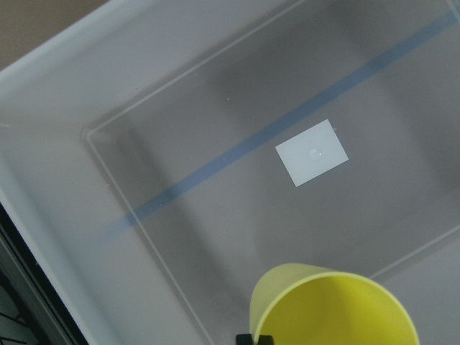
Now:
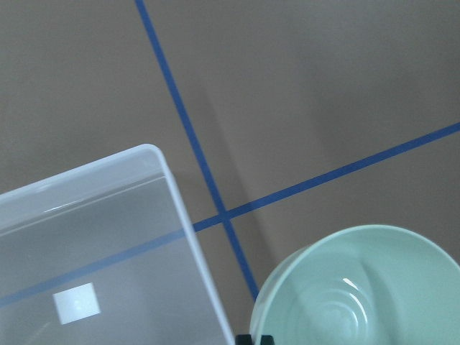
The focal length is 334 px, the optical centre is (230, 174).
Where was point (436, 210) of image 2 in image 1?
out of view
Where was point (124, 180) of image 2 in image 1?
out of view
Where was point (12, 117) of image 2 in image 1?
out of view
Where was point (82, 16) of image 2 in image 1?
out of view
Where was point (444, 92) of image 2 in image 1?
out of view
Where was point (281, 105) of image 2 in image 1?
out of view
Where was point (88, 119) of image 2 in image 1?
out of view
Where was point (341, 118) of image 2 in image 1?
out of view
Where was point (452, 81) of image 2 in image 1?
out of view
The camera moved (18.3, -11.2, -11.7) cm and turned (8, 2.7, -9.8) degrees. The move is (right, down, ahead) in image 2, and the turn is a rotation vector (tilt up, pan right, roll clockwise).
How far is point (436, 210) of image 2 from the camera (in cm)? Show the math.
Same point in image 1: out of view, so can't triangulate
Depth ~ 39.1 cm
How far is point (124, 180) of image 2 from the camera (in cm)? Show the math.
Same point in image 1: out of view, so can't triangulate
Depth ~ 38.6 cm
